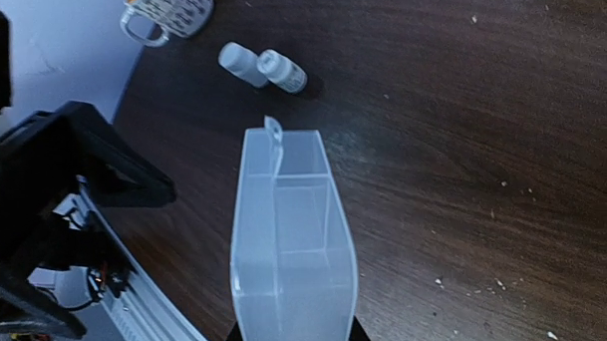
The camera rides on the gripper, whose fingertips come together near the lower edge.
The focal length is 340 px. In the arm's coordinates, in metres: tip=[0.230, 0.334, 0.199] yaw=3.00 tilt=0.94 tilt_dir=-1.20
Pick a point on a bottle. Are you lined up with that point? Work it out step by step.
Bottle: at (238, 60)
Going straight down, the gripper lands at: (430, 287)
Error right in the picture ≈ -0.151 m
Error up in the picture ≈ 0.230 m
Picture right, in the arm's axes = (cos(yaw), sin(yaw)) = (cos(3.00), sin(3.00)) = (-0.990, 0.141)
Picture up, in the arm's axes = (-sin(yaw), cos(yaw)) = (-0.141, -0.990)
Move = error right * picture right + error up * picture up = -0.151 * (-0.990, 0.141) + 0.230 * (-0.141, -0.990) = (0.117, -0.249) m
New position = tip + move = (0.230, 0.334) + (0.117, -0.249) = (0.347, 0.085) m
Length of the move = sqrt(0.117^2 + (-0.249)^2) = 0.275 m
Lined up (within 0.02 m)? 0.275 >= 0.02, so no
